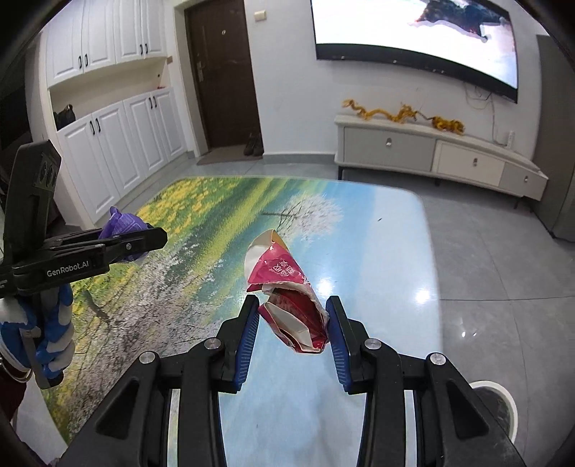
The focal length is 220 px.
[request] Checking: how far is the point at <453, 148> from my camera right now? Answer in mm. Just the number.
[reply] 1009
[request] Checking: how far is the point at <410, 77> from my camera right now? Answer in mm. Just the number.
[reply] 996
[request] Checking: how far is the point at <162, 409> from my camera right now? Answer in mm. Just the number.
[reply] 48
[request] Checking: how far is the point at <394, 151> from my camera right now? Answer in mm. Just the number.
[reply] 1162
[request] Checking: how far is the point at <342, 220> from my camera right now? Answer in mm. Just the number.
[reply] 315
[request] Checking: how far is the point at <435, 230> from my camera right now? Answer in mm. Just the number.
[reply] 957
